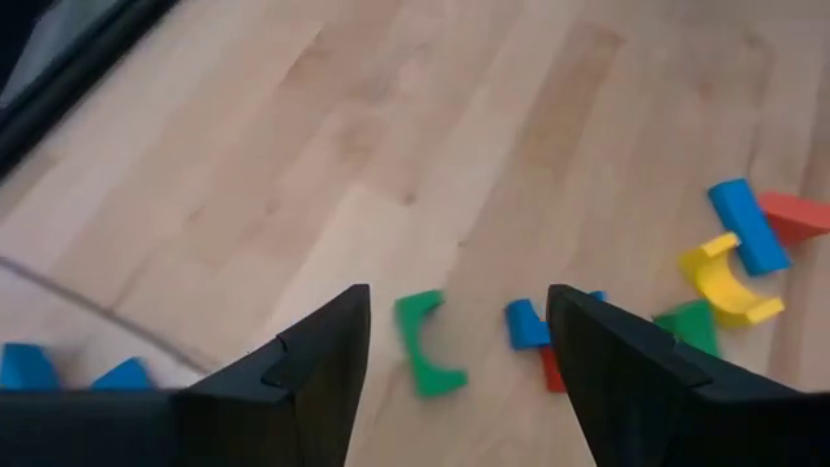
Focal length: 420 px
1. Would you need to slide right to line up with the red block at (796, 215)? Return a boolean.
true
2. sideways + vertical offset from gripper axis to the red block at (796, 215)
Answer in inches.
It's 10.9 in right and 1.4 in down in the gripper's frame.
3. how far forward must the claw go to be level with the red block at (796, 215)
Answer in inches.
The red block at (796, 215) is 8.2 in ahead.
